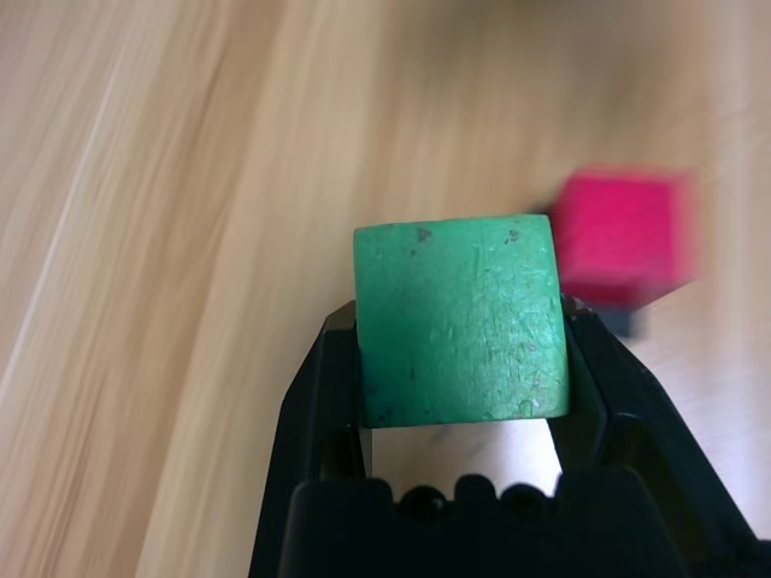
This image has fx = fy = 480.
A gripper closing on the green block located at (461, 330) needs an opening of about 42 millimetres.
